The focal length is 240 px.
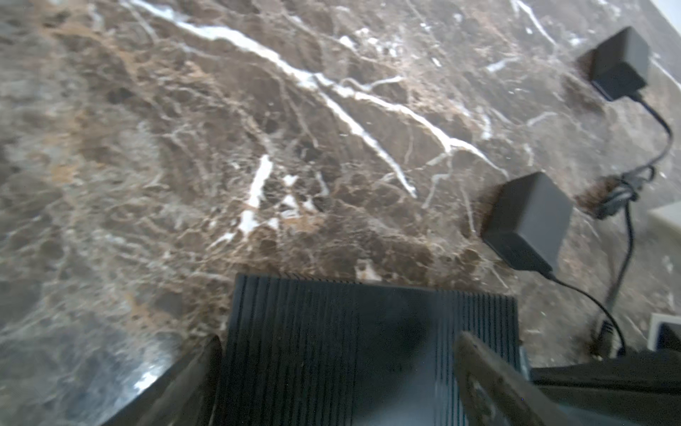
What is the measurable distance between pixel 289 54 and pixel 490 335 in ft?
0.57

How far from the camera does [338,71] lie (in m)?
0.14

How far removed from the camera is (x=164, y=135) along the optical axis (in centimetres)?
11.1

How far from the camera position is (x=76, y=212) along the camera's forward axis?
97 mm

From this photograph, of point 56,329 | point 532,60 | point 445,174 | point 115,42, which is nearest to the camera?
point 56,329

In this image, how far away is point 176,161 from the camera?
11.1cm

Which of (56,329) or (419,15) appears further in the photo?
(419,15)

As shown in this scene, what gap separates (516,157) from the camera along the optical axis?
183 millimetres

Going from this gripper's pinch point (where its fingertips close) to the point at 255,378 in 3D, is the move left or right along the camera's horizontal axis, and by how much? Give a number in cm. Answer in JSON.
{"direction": "left", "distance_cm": 2.8}

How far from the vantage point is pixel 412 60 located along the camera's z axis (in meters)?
0.17

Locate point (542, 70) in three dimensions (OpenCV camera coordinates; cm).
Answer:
(18.2, -11.8, 21.1)

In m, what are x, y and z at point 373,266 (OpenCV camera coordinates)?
(0.020, 0.028, 0.132)

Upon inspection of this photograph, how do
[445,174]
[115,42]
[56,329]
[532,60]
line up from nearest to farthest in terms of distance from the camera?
[56,329] → [115,42] → [445,174] → [532,60]

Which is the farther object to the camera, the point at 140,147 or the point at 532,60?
the point at 532,60

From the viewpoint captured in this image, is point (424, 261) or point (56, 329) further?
point (424, 261)

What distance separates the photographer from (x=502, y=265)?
16.1cm

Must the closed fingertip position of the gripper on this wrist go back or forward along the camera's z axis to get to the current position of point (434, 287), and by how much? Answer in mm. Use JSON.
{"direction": "forward", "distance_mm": 48}

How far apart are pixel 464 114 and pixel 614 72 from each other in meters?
0.18

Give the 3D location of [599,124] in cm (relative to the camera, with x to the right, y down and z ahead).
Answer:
(25.0, -7.8, 22.6)

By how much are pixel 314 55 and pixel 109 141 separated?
111 mm

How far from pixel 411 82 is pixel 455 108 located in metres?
0.04

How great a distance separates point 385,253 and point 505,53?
0.20 m

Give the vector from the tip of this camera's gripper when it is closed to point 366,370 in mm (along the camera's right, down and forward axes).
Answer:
(13, 8, 1)

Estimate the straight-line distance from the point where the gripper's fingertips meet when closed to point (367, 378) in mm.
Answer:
17

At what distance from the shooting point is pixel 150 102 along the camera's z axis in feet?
0.36

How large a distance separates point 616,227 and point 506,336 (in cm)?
19.2

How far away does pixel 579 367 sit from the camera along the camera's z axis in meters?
0.12
